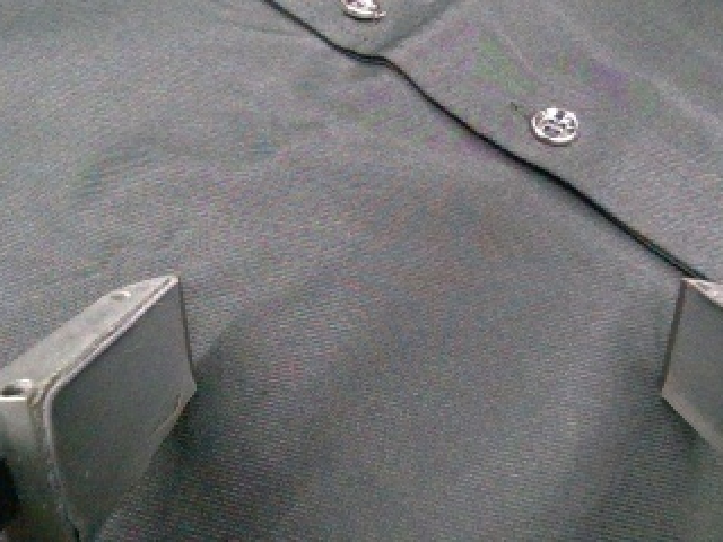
Question: Say which is nearer to the lens: pixel (57, 290) or pixel (143, 434).
Answer: Pixel (143, 434).

Question: How far away does pixel (681, 30) sit from the point where this was shot? Give it in m.
Answer: 0.134 m.

Question: What is the depth value of pixel (423, 75)? Give it in m.
Answer: 0.127 m.

Question: Compute the depth of pixel (330, 233) in camera coordinates. Give it in m.
Answer: 0.108 m.

Question: How far does the camera sit from pixel (706, 278)? Give it in m.
Answer: 0.097 m.

